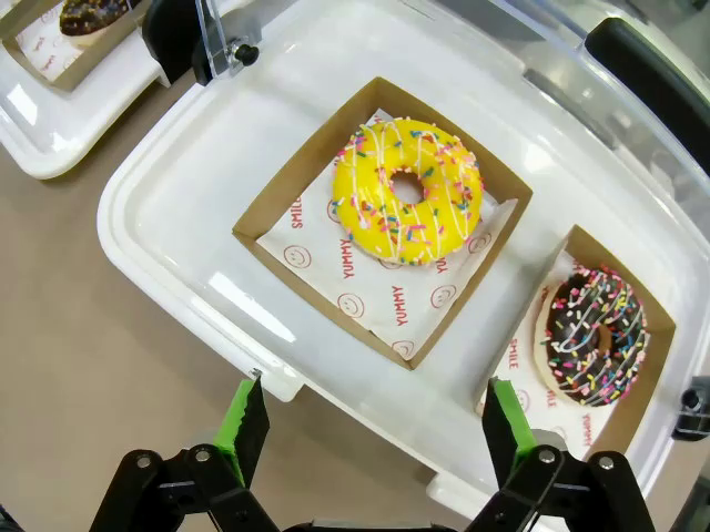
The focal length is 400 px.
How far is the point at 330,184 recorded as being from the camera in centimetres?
25.4

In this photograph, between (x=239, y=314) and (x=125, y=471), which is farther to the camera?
(x=239, y=314)

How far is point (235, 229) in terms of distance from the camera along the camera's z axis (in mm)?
218

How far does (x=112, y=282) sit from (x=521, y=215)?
10.68 inches

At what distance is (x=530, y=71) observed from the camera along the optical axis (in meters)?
0.272

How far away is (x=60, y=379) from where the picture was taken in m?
0.221

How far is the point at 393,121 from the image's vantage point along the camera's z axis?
0.779ft

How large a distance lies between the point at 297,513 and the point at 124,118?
308 millimetres

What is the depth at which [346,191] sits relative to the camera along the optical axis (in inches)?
8.93

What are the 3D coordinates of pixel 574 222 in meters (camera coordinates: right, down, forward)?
(0.159, -0.038, 0.261)

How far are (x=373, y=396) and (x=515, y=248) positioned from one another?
0.133m

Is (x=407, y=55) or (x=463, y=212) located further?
(x=407, y=55)

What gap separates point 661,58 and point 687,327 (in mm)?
301

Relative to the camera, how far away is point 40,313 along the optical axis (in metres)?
0.226

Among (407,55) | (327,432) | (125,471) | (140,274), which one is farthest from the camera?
(407,55)

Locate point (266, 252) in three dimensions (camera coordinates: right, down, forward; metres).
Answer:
(-0.054, -0.014, 0.239)

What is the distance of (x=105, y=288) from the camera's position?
0.770ft

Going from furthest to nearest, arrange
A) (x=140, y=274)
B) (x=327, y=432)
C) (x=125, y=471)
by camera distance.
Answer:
1. (x=327, y=432)
2. (x=140, y=274)
3. (x=125, y=471)

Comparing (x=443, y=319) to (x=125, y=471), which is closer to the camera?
(x=125, y=471)

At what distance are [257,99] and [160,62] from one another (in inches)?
3.15

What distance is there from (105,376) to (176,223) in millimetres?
114

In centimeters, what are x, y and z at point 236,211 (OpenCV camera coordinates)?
(-7.4, -4.0, 24.0)

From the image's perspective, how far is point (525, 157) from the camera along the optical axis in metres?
0.264
